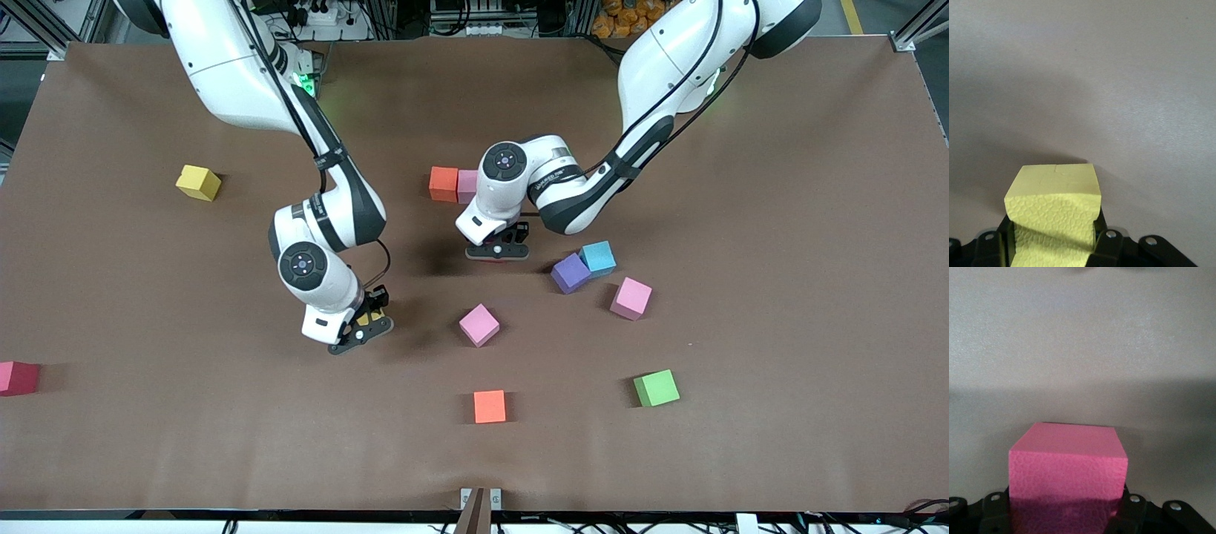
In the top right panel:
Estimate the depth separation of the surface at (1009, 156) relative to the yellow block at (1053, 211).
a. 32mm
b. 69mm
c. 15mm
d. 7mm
b.
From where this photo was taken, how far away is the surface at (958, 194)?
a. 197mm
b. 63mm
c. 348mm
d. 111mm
a.
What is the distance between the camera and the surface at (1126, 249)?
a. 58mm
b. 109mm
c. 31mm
b.
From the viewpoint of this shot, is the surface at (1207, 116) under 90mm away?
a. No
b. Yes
a.
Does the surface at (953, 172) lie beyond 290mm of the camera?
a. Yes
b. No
b.
